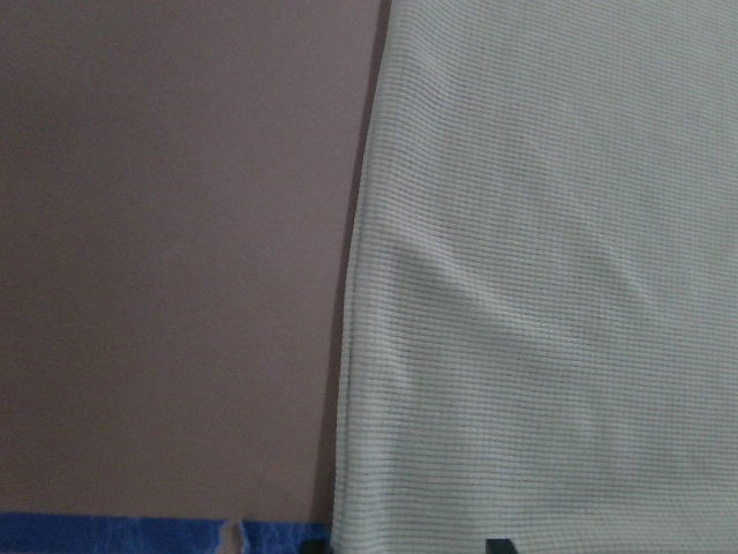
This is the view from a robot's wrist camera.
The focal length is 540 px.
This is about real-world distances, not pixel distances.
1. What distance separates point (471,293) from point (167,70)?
11.7 cm
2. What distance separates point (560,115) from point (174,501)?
18.0 cm
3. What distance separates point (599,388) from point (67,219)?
17.8 cm
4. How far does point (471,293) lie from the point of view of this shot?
17.9 cm
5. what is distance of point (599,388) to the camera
18.8 cm
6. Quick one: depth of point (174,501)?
14.7 cm
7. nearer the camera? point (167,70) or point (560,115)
Point (167,70)
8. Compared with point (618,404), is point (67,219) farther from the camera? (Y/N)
N
